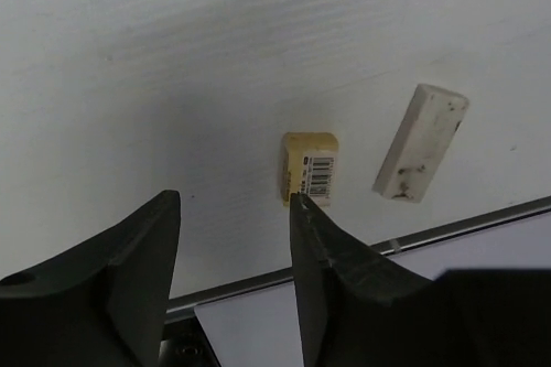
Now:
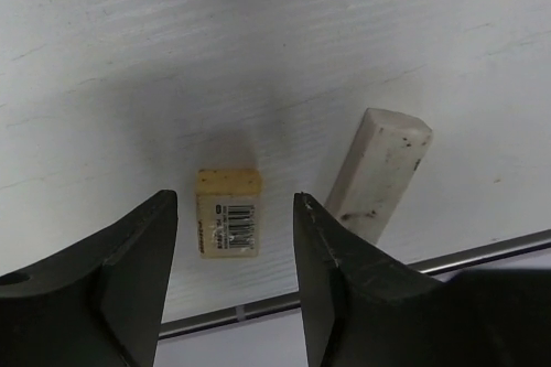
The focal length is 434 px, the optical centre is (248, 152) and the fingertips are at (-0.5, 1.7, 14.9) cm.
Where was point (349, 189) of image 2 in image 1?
[404, 147]
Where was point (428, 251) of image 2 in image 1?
[460, 212]
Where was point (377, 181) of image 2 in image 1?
[426, 140]
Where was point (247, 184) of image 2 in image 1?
[328, 141]
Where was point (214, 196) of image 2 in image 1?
[302, 150]
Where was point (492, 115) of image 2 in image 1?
[511, 91]
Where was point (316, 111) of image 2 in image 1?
[379, 86]
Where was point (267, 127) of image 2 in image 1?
[341, 98]
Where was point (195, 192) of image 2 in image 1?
[288, 146]
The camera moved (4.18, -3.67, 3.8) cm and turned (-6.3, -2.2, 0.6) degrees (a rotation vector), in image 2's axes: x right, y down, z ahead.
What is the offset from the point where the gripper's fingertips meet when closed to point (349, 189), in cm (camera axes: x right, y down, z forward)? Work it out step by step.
Match in image 1: (404, 147)
Lens distortion: small
Corrected for the turn = (404, 147) rotated by (6.3, 2.2, -0.6) degrees = (424, 97)
Parallax in y = 97 - 189 = -92 px
Pixels from centre = 97 - 152 = -55 px
Depth = (focal length * move down - pixels from centre * move ahead) / parallax = (434 * (-3.67) - (-55) * 3.8) / (-92) = (-1592.78 - (-209)) / (-92) = -1383.78 / (-92) = 15.0 cm
Right of the camera = (x - centre x) * depth / focal length = (349 - 248) * 15.0 / 434 = 3.5 cm
Down from the camera = (y - centre y) * depth / focal length = (189 - 152) * 15.0 / 434 = 1.3 cm
From the fingertips = (right, down, depth) - fingertips = (3.5, 1.3, 15.0) - (-0.5, 1.7, 14.9) = (4.0, -0.4, 0.1) cm
Is that point where the fingertips would close? maybe
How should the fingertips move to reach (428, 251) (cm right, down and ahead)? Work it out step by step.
Match in image 1: (460, 212)
Lens distortion: small
Corrected for the turn = (460, 212) rotated by (6.3, 2.2, -0.6) degrees = (479, 162)
Parallax in y = 162 - 251 = -89 px
Pixels from centre = 162 - 152 = 10 px
Depth = (focal length * move down - pixels from centre * move ahead) / parallax = (434 * (-3.67) - 10 * 3.8) / (-89) = (-1592.78 - 38) / (-89) = -1630.78 / (-89) = 18.3 cm
Right of the camera = (x - centre x) * depth / focal length = (428 - 248) * 18.3 / 434 = 7.6 cm
Down from the camera = (y - centre y) * depth / focal length = (251 - 152) * 18.3 / 434 = 4.2 cm
From the fingertips = (right, down, depth) - fingertips = (7.6, 4.2, 18.3) - (-0.5, 1.7, 14.9) = (8.1, 2.5, 3.4) cm
Is that point where the fingertips would close? no
